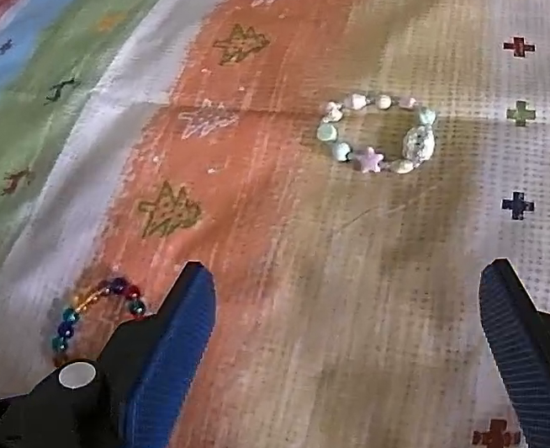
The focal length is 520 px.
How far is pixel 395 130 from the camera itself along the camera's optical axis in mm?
280

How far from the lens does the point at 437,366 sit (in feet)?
0.712

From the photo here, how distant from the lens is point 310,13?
1.141 ft

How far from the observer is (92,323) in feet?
0.907

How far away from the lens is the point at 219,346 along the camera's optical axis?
0.251 m

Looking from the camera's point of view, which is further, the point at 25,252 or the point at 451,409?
the point at 25,252

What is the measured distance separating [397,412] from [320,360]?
0.043m

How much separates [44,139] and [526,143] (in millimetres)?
327

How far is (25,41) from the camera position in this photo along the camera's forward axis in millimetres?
441

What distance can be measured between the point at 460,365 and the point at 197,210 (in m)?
0.166

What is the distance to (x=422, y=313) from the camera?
0.231 m

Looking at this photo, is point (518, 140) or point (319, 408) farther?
point (518, 140)

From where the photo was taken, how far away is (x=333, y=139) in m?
0.286

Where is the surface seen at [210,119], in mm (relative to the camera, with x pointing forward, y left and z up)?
(324, 42, 66)

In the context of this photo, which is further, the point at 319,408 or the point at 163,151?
the point at 163,151

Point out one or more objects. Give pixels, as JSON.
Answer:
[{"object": "pale shell-and-star bead bracelet", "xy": [378, 136]}]

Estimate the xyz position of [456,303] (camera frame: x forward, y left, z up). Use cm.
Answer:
(22.7, -8.2, -3.8)

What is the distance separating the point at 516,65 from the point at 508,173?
7.8cm
